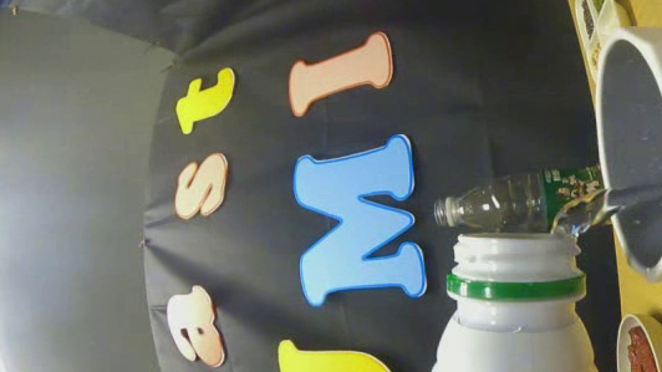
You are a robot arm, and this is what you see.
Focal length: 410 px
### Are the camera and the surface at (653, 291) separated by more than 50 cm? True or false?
false

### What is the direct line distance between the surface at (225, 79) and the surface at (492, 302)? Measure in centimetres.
128.2

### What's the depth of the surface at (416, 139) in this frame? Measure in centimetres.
85.1

